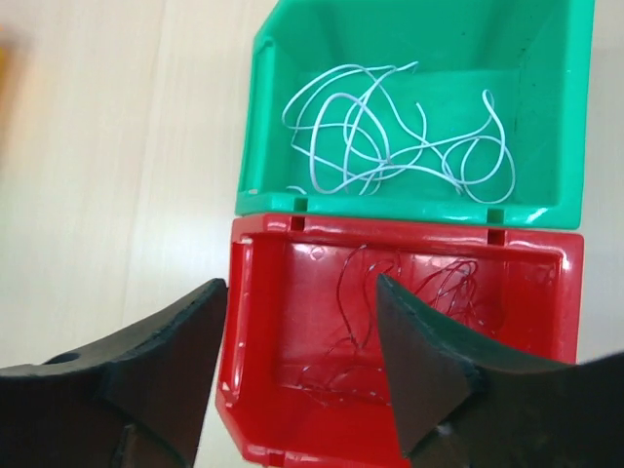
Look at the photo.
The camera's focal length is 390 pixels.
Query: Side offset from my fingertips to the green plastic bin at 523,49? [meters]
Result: 0.127 to the right
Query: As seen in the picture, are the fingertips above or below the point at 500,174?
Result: Below.
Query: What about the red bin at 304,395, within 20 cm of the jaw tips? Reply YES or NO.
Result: YES.
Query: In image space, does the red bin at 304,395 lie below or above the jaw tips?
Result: Below.
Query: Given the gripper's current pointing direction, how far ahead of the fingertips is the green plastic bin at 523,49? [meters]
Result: 0.143
